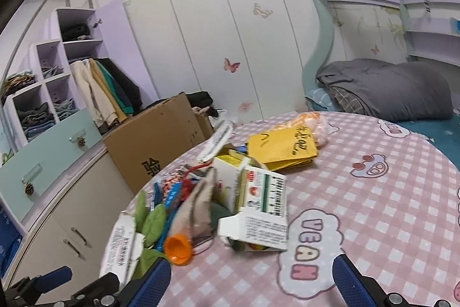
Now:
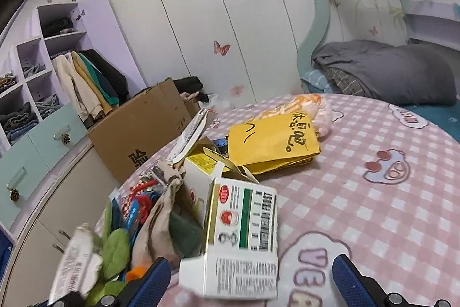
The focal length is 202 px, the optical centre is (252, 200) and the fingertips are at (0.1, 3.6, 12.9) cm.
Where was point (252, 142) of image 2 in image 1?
[267, 147]
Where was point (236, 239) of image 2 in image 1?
[260, 205]
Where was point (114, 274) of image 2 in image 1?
[150, 244]
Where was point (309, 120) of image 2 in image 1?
[309, 132]
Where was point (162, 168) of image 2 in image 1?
[193, 165]
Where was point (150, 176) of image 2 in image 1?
[183, 170]
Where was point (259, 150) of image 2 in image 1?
[272, 153]
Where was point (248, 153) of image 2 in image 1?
[263, 155]
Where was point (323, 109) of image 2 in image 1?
[321, 124]
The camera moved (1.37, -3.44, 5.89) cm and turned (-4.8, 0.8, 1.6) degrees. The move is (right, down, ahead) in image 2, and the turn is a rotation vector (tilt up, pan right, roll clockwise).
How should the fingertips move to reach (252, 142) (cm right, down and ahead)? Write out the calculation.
In image 1: (267, 147)
Lens distortion: small
Without the rotation = (267, 147) rotated by (4.8, -0.8, -1.6) degrees = (263, 128)
Shift in y = 128 - 142 = -14 px
Pixels from centre = 128 - 200 = -72 px
Depth = (focal length · move down - pixels from centre · move ahead) / shift = (202 · (-3.44) - (-72) · 5.89) / (-14) = (-694.88 - (-424.08)) / (-14) = -270.8 / (-14) = 19.3 cm
Right of the camera ≈ 0.1 cm
Down from the camera ≈ -5.7 cm
Offset = (right, down, depth) - fingertips = (0.1, -5.7, 19.3) - (0.1, 3.6, 12.9) = (0.0, -9.3, 6.4) cm
Between the fingers? no
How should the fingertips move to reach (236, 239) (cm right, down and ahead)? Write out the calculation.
In image 1: (260, 205)
Lens distortion: small
Without the rotation = (260, 205) rotated by (4.8, -0.8, -1.6) degrees = (257, 188)
Shift in y = 188 - 239 = -51 px
Pixels from centre = 188 - 200 = -12 px
Depth = (focal length · move down - pixels from centre · move ahead) / shift = (202 · (-3.44) - (-12) · 5.89) / (-51) = (-694.88 - (-70.68)) / (-51) = -624.2 / (-51) = 12.2 cm
Right of the camera = (x - centre x) · depth / focal length = (236 - 252) · 12.2 / 202 = -1.0 cm
Down from the camera = (y - centre y) · depth / focal length = (239 - 200) · 12.2 / 202 = 2.4 cm
Offset = (right, down, depth) - fingertips = (-1.0, 2.4, 12.2) - (0.1, 3.6, 12.9) = (-1.1, -1.2, -0.7) cm
Between the fingers? maybe
